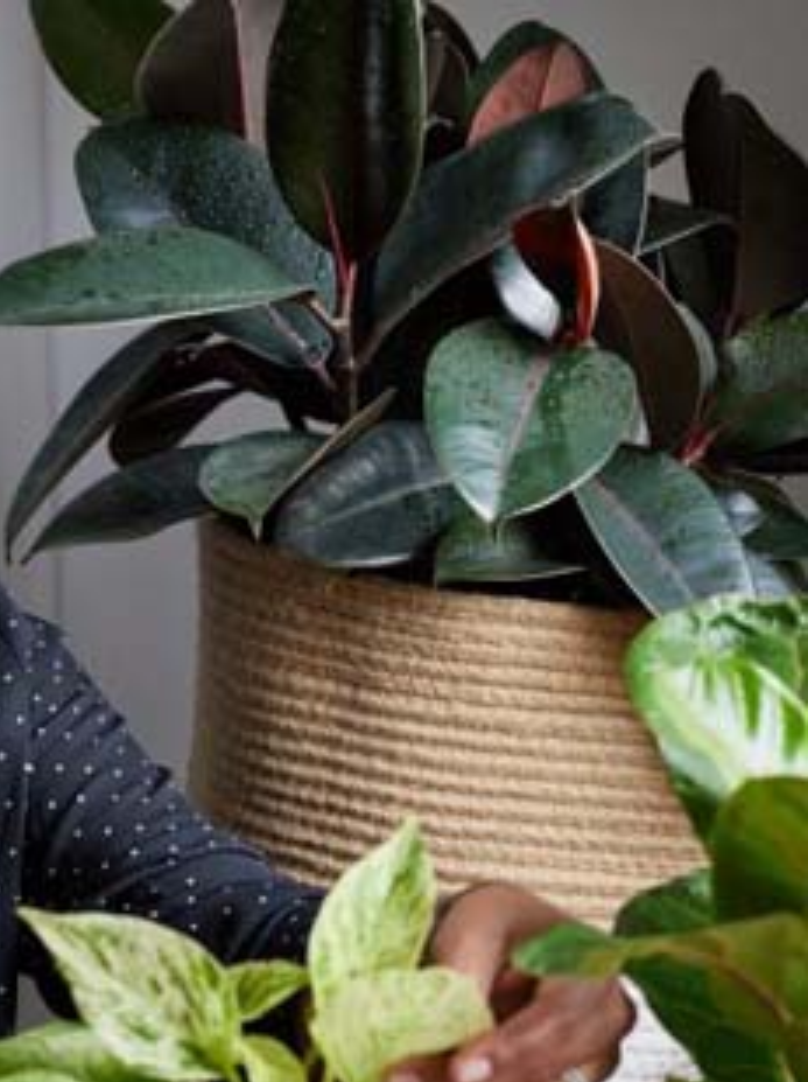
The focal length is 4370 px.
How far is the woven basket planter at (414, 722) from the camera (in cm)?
212.8
